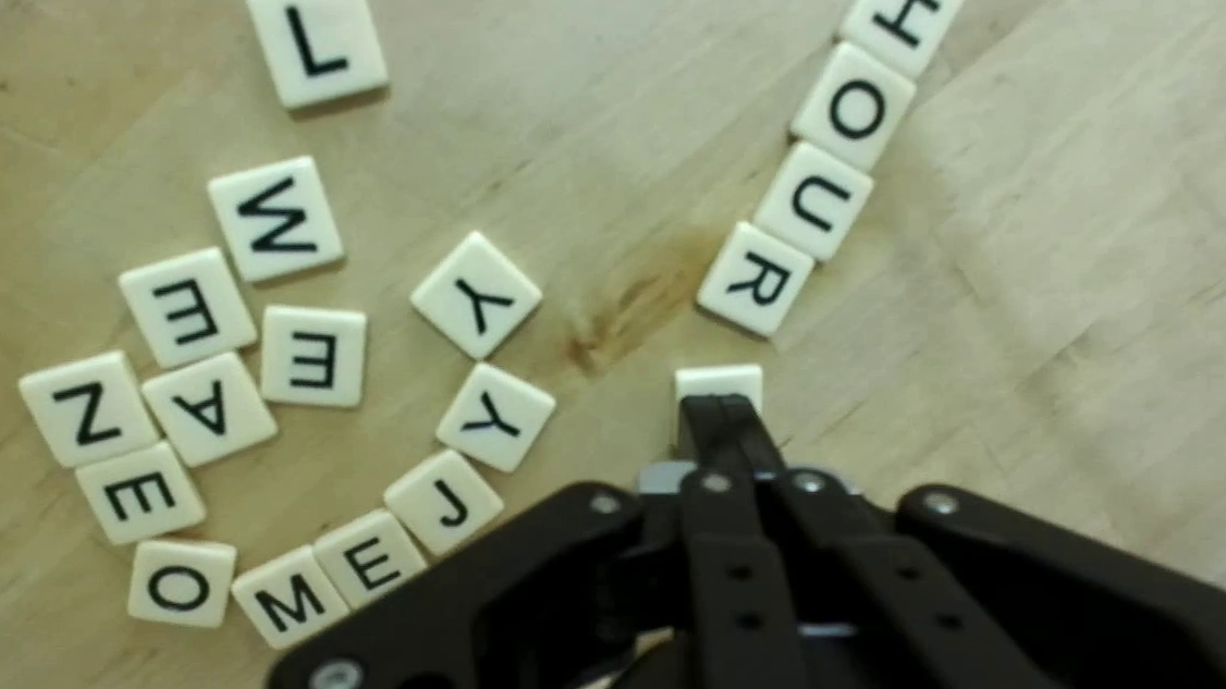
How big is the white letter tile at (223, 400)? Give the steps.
Physical size ≈ 1.9 cm
Edge pixels: (166, 430), (255, 385)
Size in the image = √((255 − 166)² + (430 − 385)²) = 100 px
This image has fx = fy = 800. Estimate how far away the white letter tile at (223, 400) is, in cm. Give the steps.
Distance from the camera = focal length × physical size ÷ size in the image = 800 × 1.9 ÷ 100 = 15.2 cm
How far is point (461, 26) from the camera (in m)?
0.141
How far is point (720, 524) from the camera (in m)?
0.115
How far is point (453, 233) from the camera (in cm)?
15.3
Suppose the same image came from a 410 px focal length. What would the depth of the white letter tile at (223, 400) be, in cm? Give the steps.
Distance from the camera = focal length × physical size ÷ size in the image = 410 × 1.9 ÷ 100 = 7.8 cm
